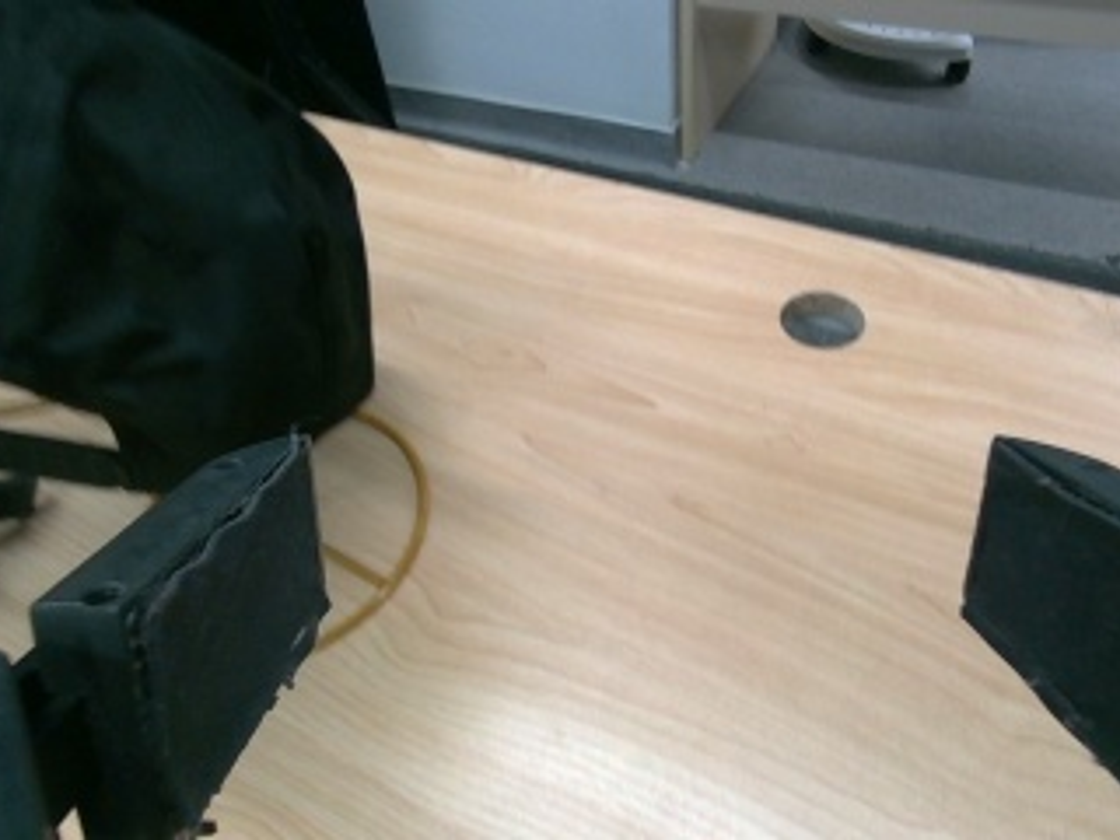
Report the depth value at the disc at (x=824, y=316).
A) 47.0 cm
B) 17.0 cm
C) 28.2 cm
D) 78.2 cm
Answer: A)
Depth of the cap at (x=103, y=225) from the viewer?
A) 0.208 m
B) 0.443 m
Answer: A)
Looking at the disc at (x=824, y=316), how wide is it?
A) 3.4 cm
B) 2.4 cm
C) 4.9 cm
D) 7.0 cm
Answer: C)
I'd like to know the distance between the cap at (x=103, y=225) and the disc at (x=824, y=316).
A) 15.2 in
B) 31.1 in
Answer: A)
